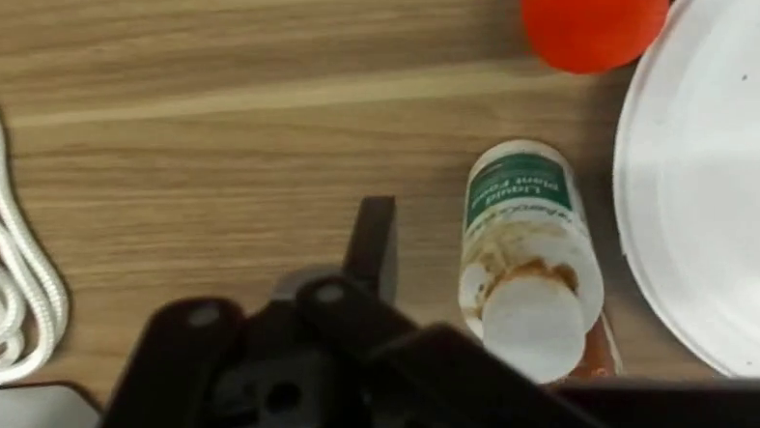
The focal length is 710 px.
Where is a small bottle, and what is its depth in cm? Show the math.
Location: (530, 271)
Edges: (460, 273), (592, 251)
Size in the image = √((592 − 460)² + (273 − 251)²) = 134 px
Actual size ≈ 3.8 cm
Distance = focal length × actual size ÷ size in the image = 710 × 3.8 ÷ 134 = 20.1 cm
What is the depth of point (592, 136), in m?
0.265
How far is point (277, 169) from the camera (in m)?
0.276
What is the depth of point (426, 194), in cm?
27.7
